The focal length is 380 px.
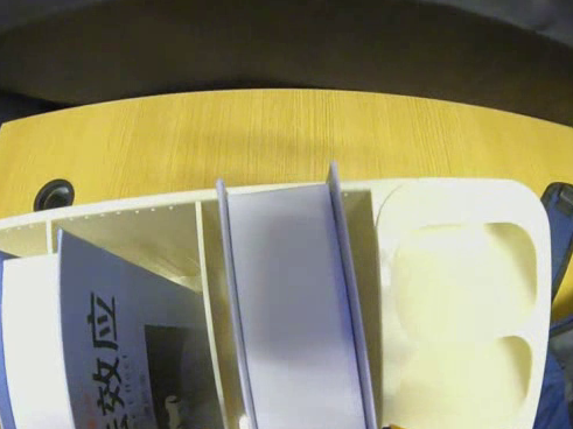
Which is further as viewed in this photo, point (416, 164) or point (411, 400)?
point (416, 164)

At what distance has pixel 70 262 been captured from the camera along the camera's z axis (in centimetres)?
9.8

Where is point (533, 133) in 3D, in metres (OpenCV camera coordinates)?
(0.320, -0.140, 0.403)

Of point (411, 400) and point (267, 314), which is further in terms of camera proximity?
point (411, 400)

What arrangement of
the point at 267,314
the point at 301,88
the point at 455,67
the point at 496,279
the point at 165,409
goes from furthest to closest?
the point at 301,88, the point at 455,67, the point at 496,279, the point at 165,409, the point at 267,314

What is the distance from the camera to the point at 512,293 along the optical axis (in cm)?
16.1

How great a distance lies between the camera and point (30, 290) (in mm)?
92

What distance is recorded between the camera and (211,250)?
6.60 inches

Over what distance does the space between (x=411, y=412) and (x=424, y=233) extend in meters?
0.10

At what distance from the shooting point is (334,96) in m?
0.40

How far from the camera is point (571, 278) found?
33.5cm

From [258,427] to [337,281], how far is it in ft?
0.20

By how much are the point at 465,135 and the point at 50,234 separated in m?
0.41

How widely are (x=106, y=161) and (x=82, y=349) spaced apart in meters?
0.33

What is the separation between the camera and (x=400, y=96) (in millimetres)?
406

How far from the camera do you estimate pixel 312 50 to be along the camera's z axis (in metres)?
0.34

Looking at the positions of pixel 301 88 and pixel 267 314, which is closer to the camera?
pixel 267 314

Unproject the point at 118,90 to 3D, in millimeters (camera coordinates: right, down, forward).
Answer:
(-194, -173, 382)

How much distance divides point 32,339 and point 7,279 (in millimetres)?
25

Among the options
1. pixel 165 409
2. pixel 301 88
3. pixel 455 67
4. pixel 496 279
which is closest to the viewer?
pixel 165 409

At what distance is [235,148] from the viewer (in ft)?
1.23

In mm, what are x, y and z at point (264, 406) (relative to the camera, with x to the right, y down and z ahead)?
(-8, 69, 103)

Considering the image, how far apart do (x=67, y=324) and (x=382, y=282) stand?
0.399 feet
